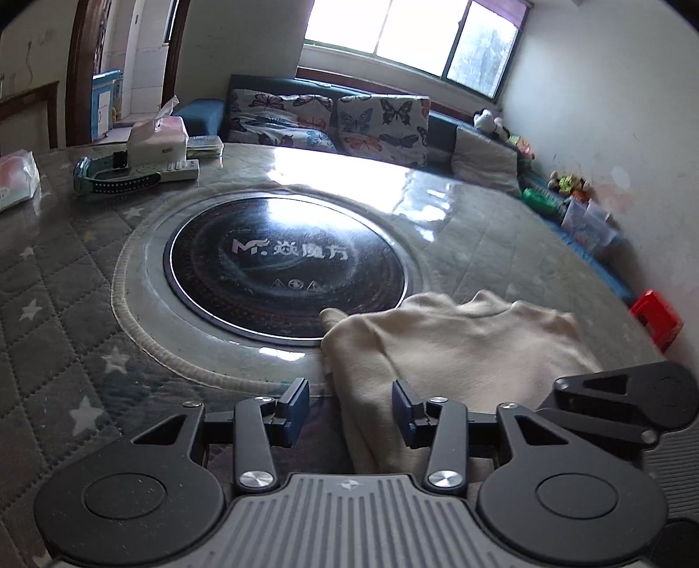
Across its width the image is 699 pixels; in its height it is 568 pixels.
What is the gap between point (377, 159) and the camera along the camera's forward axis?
6.003 ft

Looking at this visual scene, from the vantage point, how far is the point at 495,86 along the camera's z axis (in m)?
2.573

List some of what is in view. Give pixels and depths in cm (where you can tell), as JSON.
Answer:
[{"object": "red stool", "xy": [655, 319]}, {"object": "cream garment", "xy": [459, 345], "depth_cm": 23.0}, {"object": "watch", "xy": [114, 179], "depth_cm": 30.2}, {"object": "black cooktop disc", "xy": [286, 267], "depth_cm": 29.0}, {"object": "tissue box", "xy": [157, 140], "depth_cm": 34.1}]

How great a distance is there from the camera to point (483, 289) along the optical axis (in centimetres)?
33.9

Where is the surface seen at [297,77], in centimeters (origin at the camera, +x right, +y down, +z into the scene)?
(-39.1, -164.2, 188.0)

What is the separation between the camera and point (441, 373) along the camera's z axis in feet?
0.658

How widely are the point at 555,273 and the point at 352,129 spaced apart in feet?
5.667

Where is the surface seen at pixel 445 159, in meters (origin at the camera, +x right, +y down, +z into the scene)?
(0.682, -1.072, 2.129)

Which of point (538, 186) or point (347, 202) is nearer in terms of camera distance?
point (347, 202)

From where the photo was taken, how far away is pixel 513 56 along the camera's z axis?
229.2cm

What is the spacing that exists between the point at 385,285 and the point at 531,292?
211 mm

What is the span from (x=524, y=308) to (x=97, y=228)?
0.446 m

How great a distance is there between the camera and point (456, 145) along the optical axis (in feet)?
6.812

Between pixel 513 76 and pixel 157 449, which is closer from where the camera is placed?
pixel 157 449

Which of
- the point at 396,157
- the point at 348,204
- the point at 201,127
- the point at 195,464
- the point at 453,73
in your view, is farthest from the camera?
the point at 453,73

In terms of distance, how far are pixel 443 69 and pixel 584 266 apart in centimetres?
290.4

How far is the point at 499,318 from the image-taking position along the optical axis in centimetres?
26.9

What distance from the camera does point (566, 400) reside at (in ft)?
0.424
